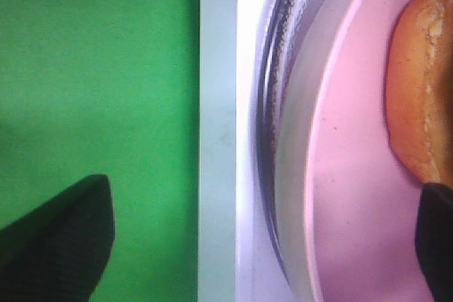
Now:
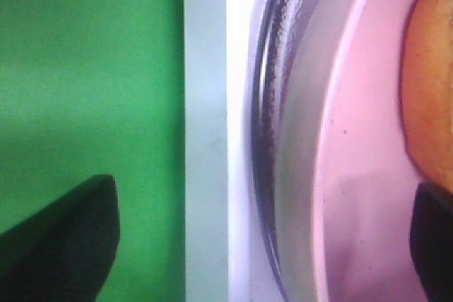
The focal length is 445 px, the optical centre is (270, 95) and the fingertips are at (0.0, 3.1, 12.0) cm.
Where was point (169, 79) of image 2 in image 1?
[186, 81]
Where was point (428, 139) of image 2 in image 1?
[406, 136]
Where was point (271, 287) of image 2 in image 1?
[271, 259]
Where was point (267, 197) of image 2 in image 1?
[268, 181]
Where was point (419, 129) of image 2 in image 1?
[399, 127]
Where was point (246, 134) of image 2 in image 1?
[252, 127]
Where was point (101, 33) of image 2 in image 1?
[128, 39]
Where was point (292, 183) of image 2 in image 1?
[287, 170]
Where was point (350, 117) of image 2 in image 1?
[339, 115]
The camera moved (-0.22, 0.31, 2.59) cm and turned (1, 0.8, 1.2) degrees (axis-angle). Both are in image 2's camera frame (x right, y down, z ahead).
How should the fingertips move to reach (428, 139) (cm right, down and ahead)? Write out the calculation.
Same point in image 1: (406, 136)
Lens distortion: small
Corrected for the turn = (406, 136) rotated by (-1, -0.8, -1.2) degrees = (400, 141)
Disparity in x = 400 - 428 = -28 px
Pixels from centre = 400 - 270 = 130 px
Depth = (focal length · move right - pixels from centre · move ahead) / disparity = (445 · (-0.22) - 130 · 2.59) / (-28) = (-97.9 - 336.7) / (-28) = -434.6 / (-28) = 15.5 cm
Right of the camera = (x - centre x) · depth / focal length = (428 - 270) · 15.5 / 445 = 5.5 cm
Down from the camera = (y - centre y) · depth / focal length = (139 - 95) · 15.5 / 445 = 1.5 cm
Offset = (right, down, depth) - fingertips = (5.5, 1.5, 15.5) - (0.0, 3.1, 12.0) = (5.5, -1.6, 3.5) cm
Would the fingertips close on that exact spot? no
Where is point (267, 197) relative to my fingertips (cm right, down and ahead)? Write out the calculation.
Same point in image 1: (268, 181)
Lens distortion: small
Corrected for the turn = (268, 181) rotated by (-1, -0.8, -1.2) degrees = (264, 189)
Disparity in y = 189 - 197 = -8 px, too small to triangulate
Estimated depth ≈ 13.4 cm
Right of the camera = (x - centre x) · depth / focal length = (267 - 270) · 13.4 / 445 = -0.1 cm
Down from the camera = (y - centre y) · depth / focal length = (197 - 95) · 13.4 / 445 = 3.1 cm
Offset = (right, down, depth) - fingertips = (-0.1, 3.1, 13.4) - (0.0, 3.1, 12.0) = (-0.1, 0.0, 1.4) cm
Would the fingertips close on that exact spot? maybe
